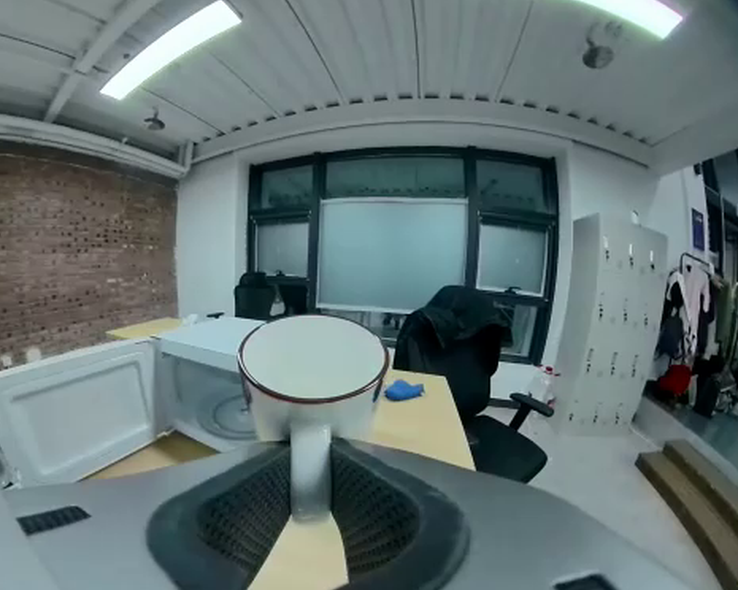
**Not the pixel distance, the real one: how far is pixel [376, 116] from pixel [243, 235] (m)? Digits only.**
2.10

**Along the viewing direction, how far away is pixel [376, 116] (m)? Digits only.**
2.22

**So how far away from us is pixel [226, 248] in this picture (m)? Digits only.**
2.69

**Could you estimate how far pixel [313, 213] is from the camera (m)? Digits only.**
2.80

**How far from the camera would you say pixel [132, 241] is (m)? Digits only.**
2.09

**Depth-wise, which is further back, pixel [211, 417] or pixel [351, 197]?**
pixel [351, 197]

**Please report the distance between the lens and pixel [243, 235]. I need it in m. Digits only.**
2.82

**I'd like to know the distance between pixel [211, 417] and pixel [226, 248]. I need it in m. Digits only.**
2.80

